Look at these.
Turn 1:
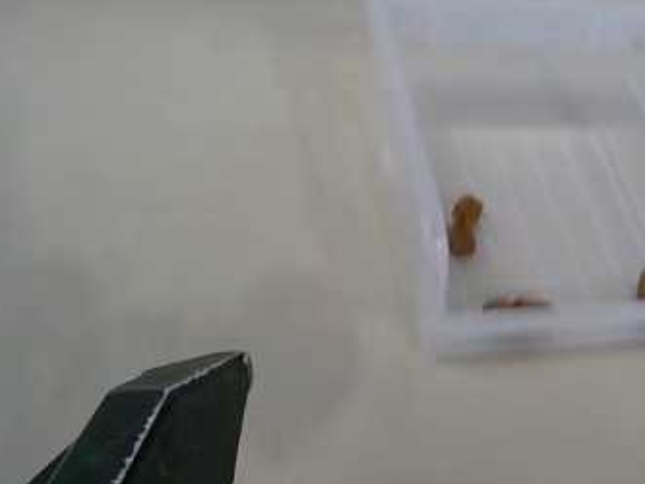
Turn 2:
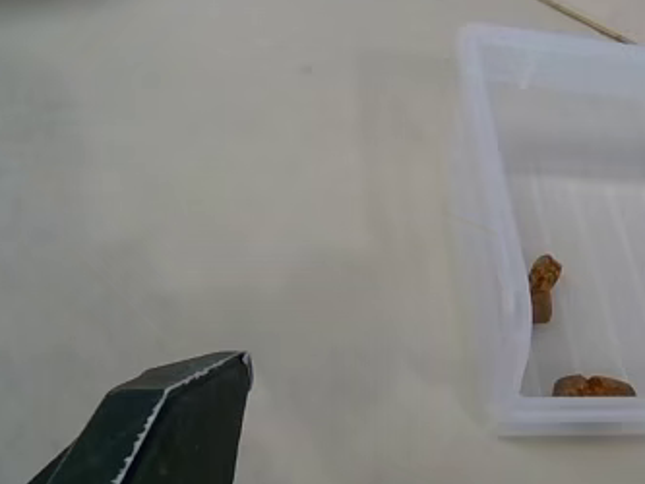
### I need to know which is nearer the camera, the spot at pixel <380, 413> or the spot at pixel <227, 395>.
The spot at pixel <227, 395>.

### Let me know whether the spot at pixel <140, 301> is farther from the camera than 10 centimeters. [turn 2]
Yes.

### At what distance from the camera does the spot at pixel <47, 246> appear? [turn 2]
21.0 centimeters.

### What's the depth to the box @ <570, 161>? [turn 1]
26.4 centimeters.

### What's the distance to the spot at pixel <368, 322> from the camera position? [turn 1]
21.1 centimeters.

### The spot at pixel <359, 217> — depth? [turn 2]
23.0 centimeters.

